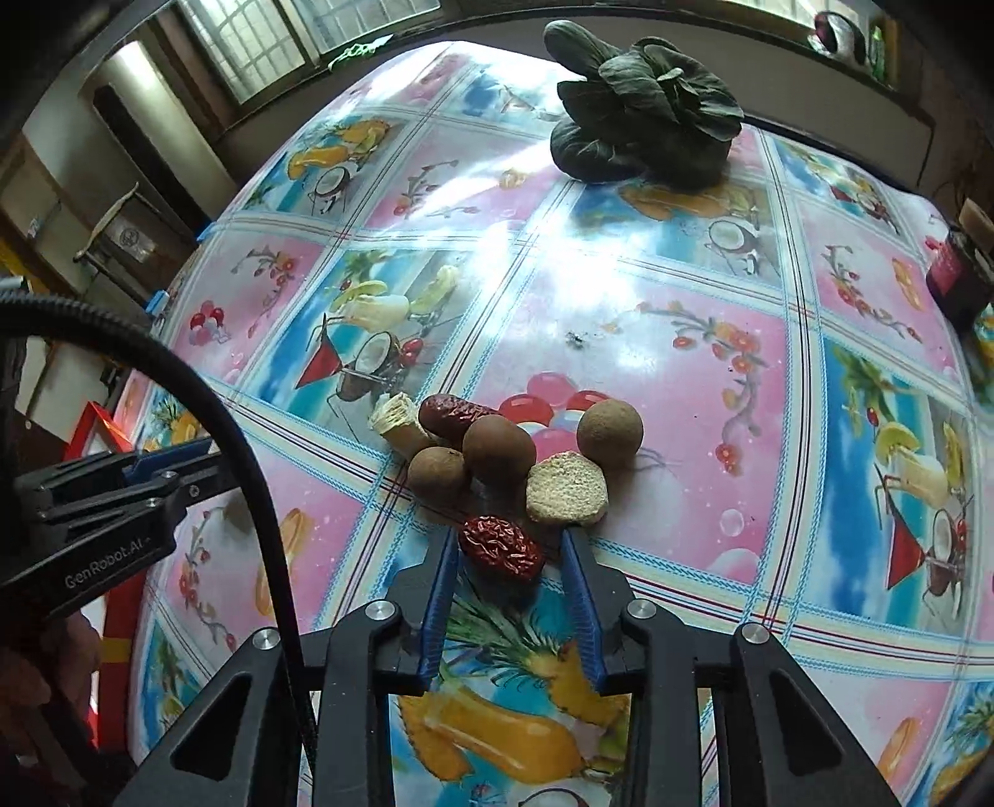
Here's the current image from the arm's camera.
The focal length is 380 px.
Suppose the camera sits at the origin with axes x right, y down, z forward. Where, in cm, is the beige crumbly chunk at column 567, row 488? (2.1, 1.5, 12.1)
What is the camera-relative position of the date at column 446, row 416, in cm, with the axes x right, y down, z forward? (-1.9, -0.9, 13.8)
